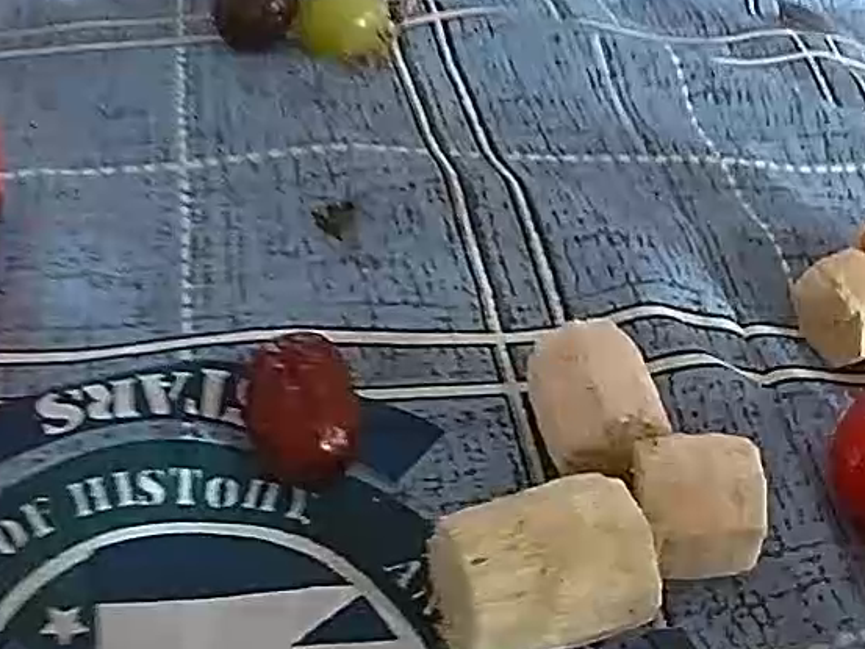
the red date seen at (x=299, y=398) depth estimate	7.1 inches
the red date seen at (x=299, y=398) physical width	0.8 inches
